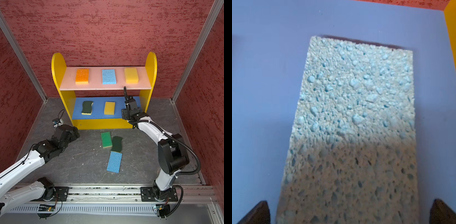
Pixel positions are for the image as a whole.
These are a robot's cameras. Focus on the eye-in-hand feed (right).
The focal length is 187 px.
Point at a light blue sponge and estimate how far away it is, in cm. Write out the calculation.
Location: (355, 131)
Endpoints: (289, 139), (416, 153)
Size in the image = √((416 - 289)² + (153 - 139)²) = 128 px
True size ≈ 7.6 cm
Depth = focal length × true size / size in the image = 187 × 7.6 / 128 = 11.1 cm
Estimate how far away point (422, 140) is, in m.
0.13
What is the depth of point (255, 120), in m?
0.12
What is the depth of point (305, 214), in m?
0.10
